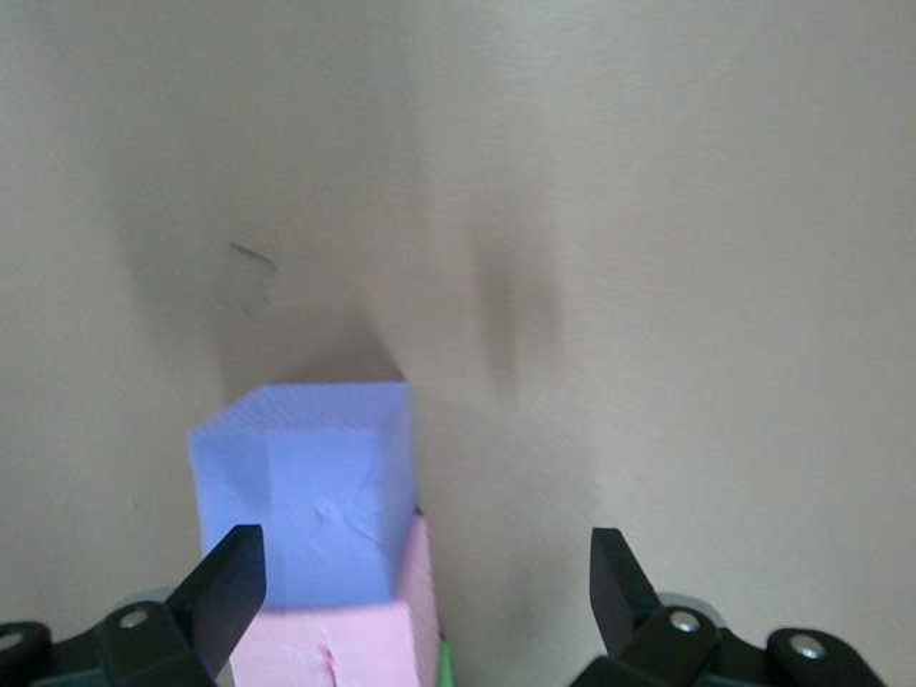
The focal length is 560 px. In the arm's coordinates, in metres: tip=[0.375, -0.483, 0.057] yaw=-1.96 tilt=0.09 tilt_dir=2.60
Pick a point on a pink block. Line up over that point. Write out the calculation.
Pink block: pixel (364, 644)
Spot straight below the gripper: (439, 470)
Error right in the image ≈ -0.022 m
Error up in the image ≈ -0.035 m
Image right, in the arm's axes = (cos(yaw), sin(yaw)) = (cos(-1.96), sin(-1.96)) = (-0.379, -0.925)
Image up, in the arm's axes = (-sin(yaw), cos(yaw)) = (0.925, -0.379)
Move = error right × image right + error up × image up = -0.022 × (-0.379, -0.925) + (-0.035) × (0.925, -0.379) = (-0.024, 0.034) m
Goal = tip + move = (0.375, -0.483) + (-0.024, 0.034) = (0.351, -0.449) m
Distance to move = √((-0.024)² + 0.034²) = 0.042 m
Lined up before the move (within 0.02 m)? 0.042 ≥ 0.02, so no
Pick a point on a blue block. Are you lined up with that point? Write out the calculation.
Blue block: pixel (309, 461)
Spot straight below the gripper: (439, 470)
Error right in the image ≈ -0.036 m
Error up in the image ≈ 0.029 m
Image right, in the arm's axes = (cos(yaw), sin(yaw)) = (cos(-1.96), sin(-1.96)) = (-0.379, -0.925)
Image up, in the arm's axes = (-sin(yaw), cos(yaw)) = (0.925, -0.379)
Move = error right × image right + error up × image up = -0.036 × (-0.379, -0.925) + 0.029 × (0.925, -0.379) = (0.040, 0.022) m
Goal = tip + move = (0.375, -0.483) + (0.040, 0.022) = (0.415, -0.461) m
Distance to move = √(0.040² + 0.022²) = 0.046 m
Lined up (within 0.02 m)? 0.046 ≥ 0.02, so no
